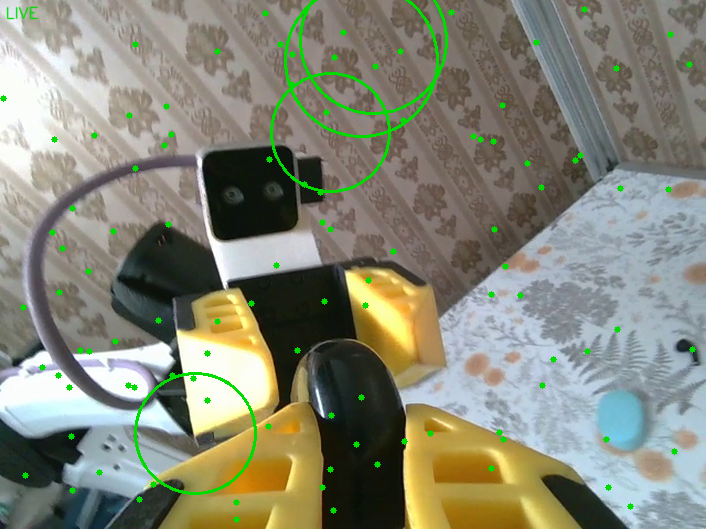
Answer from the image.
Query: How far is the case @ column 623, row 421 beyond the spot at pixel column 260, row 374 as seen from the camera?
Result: ~312 millimeters.
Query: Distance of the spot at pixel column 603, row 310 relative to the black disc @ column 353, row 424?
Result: ~590 millimeters.
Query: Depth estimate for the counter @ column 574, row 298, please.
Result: ~616 millimeters.
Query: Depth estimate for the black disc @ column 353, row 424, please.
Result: ~82 millimeters.
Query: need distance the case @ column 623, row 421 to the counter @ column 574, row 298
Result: ~222 millimeters.
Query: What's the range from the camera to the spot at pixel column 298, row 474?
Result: ~65 millimeters.
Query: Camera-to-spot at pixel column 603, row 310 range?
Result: ~569 millimeters.
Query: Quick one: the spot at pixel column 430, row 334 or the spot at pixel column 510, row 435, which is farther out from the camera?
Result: The spot at pixel column 510, row 435.
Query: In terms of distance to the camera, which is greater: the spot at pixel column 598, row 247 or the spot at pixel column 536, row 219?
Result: The spot at pixel column 536, row 219.
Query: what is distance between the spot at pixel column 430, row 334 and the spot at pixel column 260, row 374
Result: ~63 millimeters.
